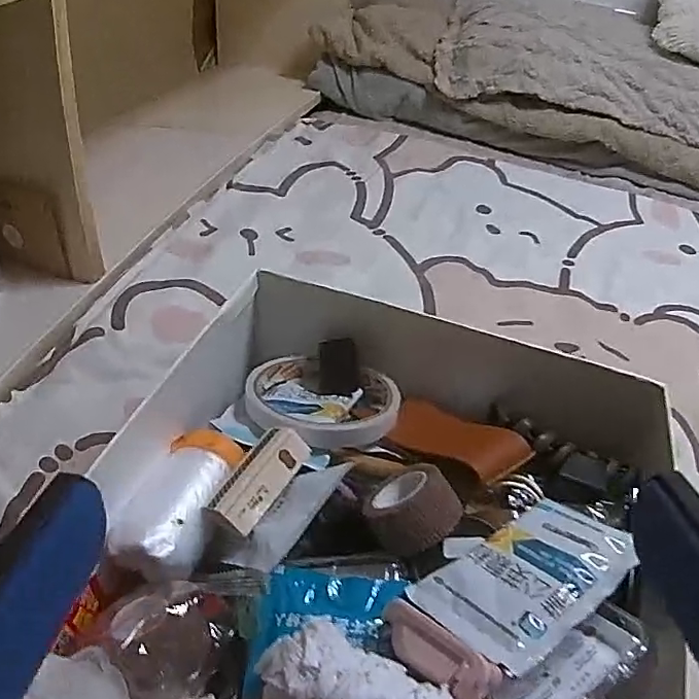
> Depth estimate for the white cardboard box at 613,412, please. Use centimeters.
Somewhere near 35.6 centimeters.
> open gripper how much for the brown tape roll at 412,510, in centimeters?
About 4.0 centimeters, judging by the image.
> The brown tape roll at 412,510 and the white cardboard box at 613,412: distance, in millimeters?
Somewhere around 158 millimeters.
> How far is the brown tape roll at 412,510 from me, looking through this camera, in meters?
About 0.269 meters from the camera.
